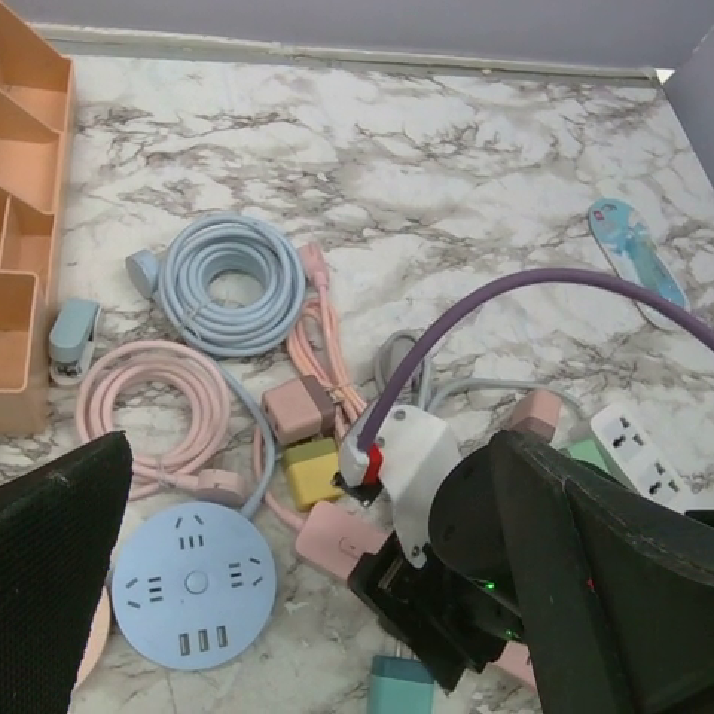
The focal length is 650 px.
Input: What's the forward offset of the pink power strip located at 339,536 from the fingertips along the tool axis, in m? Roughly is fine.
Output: 0.12 m more.
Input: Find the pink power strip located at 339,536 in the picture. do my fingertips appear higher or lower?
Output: The fingertips are higher in the picture.
